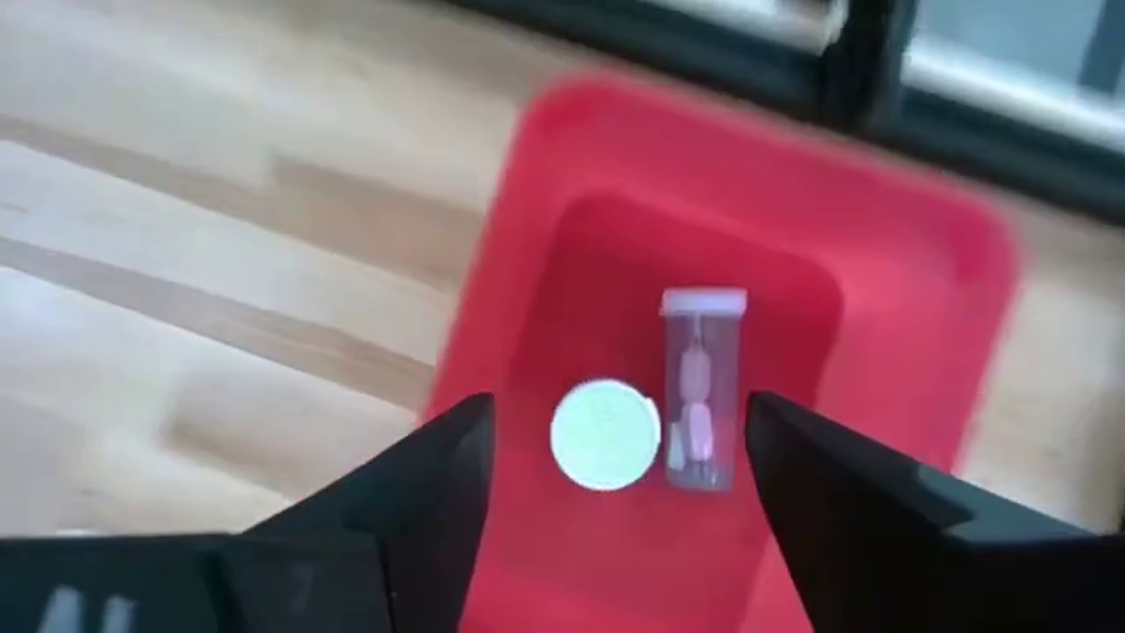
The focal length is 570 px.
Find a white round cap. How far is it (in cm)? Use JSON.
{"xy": [712, 301], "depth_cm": 18.9}
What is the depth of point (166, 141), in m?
0.206
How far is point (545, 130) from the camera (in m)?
0.207
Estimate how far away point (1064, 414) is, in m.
0.202
